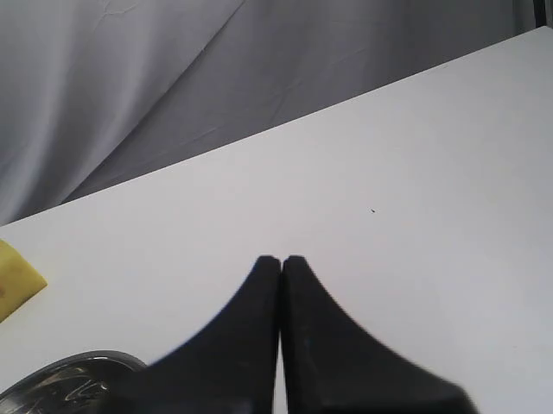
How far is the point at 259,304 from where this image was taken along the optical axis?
8.7 cm

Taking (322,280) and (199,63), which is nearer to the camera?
(322,280)

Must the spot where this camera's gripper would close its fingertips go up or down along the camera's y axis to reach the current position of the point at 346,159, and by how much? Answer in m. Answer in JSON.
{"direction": "up", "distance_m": 0.074}

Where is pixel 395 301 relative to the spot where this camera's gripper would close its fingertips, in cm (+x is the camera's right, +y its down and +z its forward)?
(9.5, 5.6, 22.5)

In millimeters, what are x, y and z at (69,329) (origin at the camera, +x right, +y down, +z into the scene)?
(-230, 156, 480)

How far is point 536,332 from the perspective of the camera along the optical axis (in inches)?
11.17

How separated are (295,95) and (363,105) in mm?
613

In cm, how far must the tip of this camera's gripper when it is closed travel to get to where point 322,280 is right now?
28.0

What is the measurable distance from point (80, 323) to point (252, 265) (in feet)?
0.68

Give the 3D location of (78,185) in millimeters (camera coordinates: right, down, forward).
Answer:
(-605, -15, 1316)

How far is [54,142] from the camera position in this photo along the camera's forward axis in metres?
1.23

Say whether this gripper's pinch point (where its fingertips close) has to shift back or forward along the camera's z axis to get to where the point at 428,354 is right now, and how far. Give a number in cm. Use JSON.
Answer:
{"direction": "forward", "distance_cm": 18.0}

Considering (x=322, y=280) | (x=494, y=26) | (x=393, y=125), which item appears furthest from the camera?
(x=494, y=26)

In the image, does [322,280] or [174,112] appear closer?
[322,280]

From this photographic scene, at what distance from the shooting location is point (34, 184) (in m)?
1.25

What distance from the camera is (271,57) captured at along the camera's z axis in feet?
3.89

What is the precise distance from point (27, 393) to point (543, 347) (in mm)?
397

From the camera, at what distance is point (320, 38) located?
116.8 cm

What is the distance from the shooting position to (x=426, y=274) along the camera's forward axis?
0.35 m

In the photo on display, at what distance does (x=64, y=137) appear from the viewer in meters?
1.24

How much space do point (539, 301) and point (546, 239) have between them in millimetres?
62

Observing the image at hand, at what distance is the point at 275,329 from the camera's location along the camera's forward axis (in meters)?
0.08

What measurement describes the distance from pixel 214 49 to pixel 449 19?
0.64 m

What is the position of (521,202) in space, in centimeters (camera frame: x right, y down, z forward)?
(21.7, 1.0, 37.9)

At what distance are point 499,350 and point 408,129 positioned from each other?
1.064 ft

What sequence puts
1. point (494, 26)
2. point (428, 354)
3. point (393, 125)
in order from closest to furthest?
point (428, 354) < point (393, 125) < point (494, 26)

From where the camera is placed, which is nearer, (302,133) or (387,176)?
(387,176)
